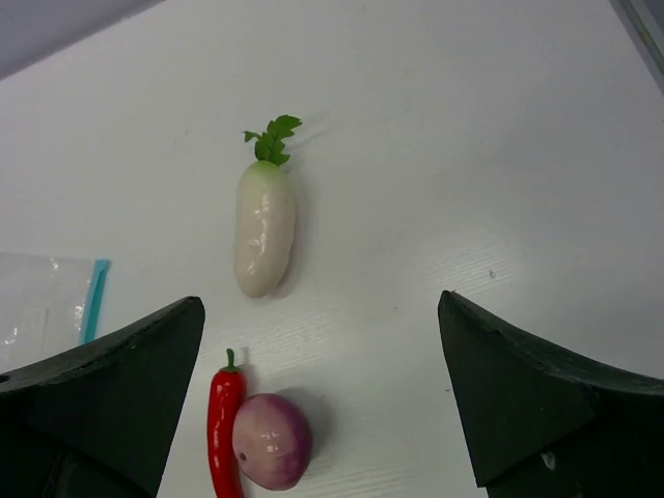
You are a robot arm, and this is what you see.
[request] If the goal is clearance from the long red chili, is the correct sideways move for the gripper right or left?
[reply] Right
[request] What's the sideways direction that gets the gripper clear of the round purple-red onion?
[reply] Right
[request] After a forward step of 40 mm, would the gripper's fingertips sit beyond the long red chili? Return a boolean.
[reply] False
